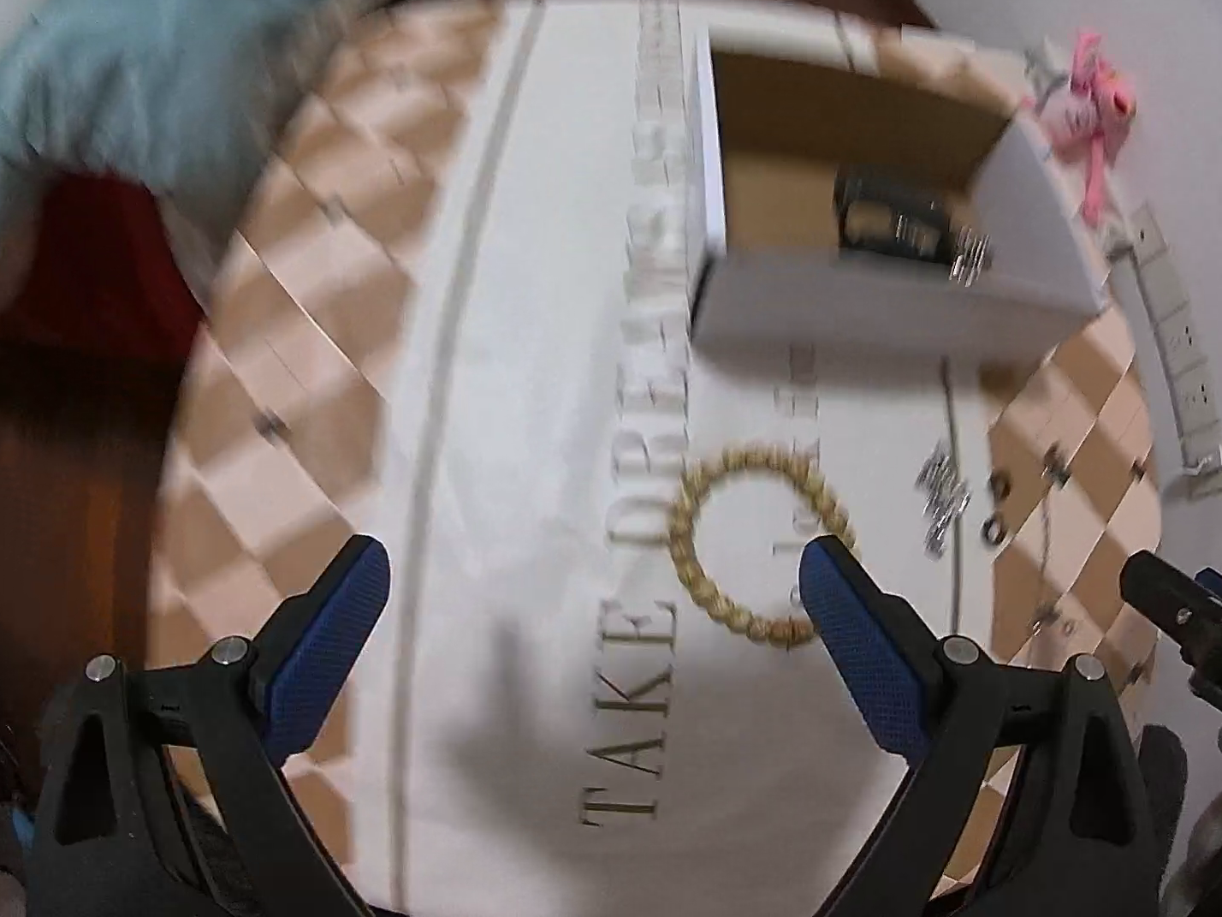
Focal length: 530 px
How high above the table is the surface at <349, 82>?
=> 0.0 inches
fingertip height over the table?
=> 2.4 inches
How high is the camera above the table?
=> 7.7 inches
